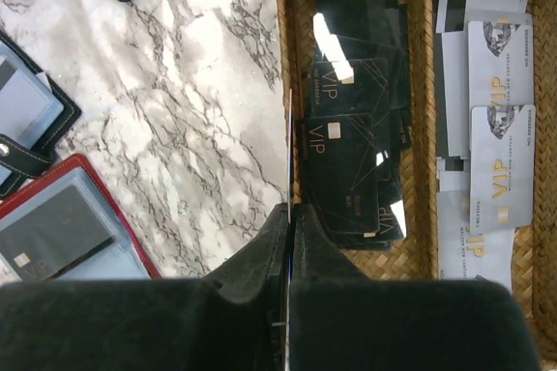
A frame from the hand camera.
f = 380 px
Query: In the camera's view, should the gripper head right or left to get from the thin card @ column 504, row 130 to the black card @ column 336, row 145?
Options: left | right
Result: left
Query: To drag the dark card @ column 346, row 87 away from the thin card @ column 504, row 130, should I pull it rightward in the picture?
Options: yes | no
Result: no
